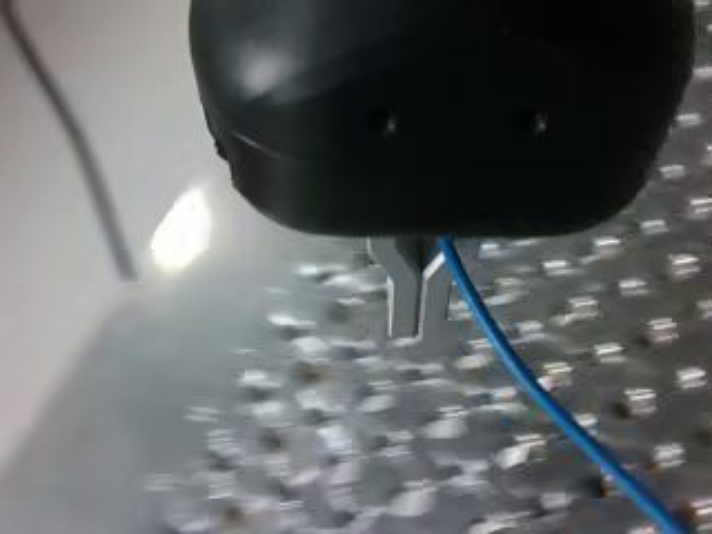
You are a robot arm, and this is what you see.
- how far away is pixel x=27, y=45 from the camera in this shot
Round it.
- About 0.31 metres
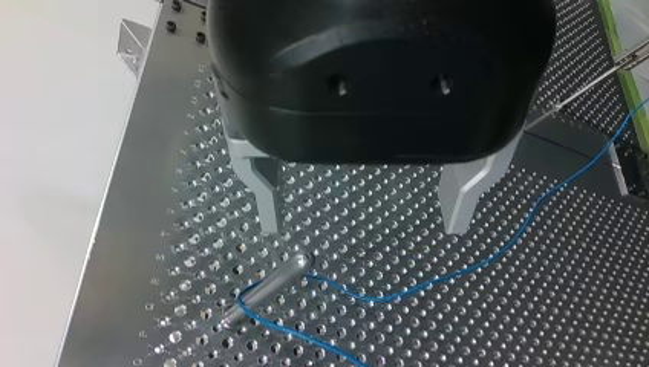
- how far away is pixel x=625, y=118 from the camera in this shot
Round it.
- About 0.82 metres
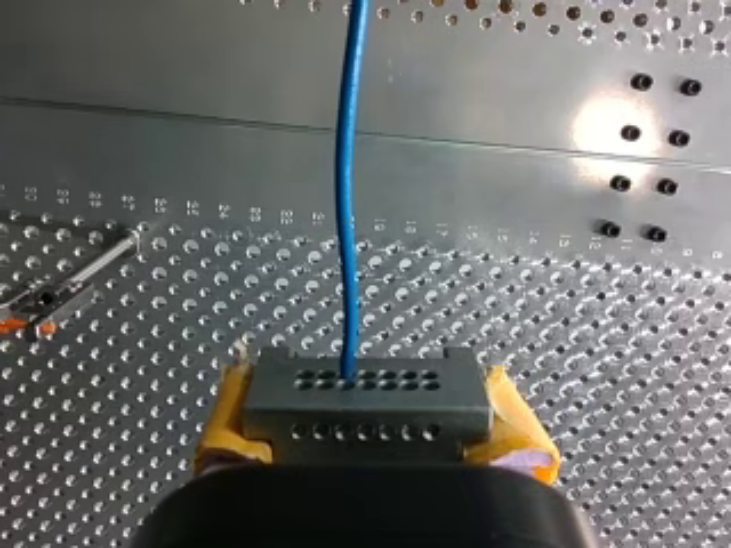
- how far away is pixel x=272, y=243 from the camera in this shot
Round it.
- About 0.44 metres
